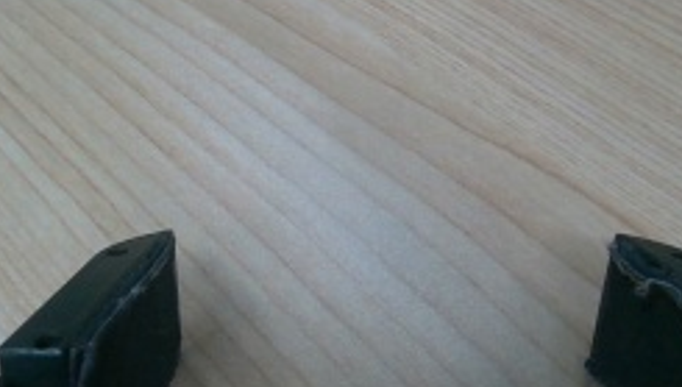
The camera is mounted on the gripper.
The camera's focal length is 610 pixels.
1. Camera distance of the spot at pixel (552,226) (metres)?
Approx. 0.117 metres.
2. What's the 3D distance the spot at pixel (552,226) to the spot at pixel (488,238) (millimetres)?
Approx. 13 millimetres.
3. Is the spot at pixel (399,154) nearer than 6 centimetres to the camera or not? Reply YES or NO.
NO.
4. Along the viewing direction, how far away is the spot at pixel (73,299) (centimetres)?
Approx. 6.9 centimetres.
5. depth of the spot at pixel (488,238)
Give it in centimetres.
Approx. 11.6 centimetres.
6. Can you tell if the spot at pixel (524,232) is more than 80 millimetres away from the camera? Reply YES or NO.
YES.
